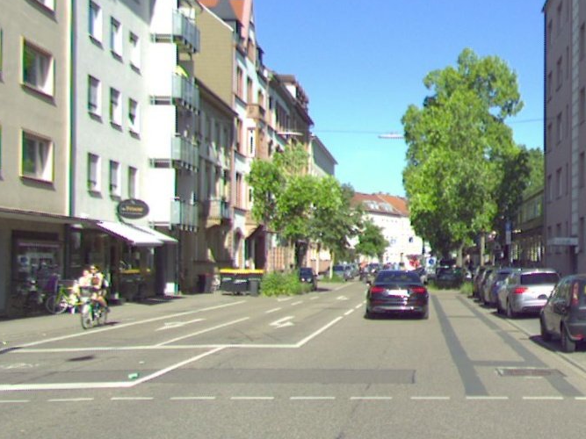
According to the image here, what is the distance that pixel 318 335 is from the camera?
20156mm

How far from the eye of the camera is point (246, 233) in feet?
206

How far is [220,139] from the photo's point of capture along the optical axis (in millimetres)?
56079

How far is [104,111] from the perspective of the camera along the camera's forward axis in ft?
120

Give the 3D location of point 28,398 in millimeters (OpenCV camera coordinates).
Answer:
(-3035, 2078, 11299)

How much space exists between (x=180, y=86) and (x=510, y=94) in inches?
1364

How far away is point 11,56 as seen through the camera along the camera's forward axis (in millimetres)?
28727

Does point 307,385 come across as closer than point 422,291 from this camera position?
Yes

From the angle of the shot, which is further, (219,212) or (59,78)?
(219,212)

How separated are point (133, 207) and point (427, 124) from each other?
124 ft

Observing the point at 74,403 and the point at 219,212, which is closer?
the point at 74,403

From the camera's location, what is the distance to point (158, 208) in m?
41.6

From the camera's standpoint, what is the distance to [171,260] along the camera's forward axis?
45.7 meters

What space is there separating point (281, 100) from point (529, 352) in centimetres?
6327

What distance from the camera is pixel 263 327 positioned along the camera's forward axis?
74.9 feet

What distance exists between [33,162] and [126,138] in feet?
27.3

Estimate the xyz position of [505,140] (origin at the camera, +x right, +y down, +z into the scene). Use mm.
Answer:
(16814, -6185, 68078)

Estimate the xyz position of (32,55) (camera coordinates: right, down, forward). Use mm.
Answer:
(-8023, -5083, 30806)

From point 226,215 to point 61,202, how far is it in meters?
20.9

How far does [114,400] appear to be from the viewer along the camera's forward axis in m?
10.7

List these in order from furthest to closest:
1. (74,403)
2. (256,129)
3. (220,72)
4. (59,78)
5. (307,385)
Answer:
(256,129) > (220,72) > (59,78) > (307,385) > (74,403)

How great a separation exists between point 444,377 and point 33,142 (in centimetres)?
2149

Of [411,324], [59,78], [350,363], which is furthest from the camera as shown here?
[59,78]
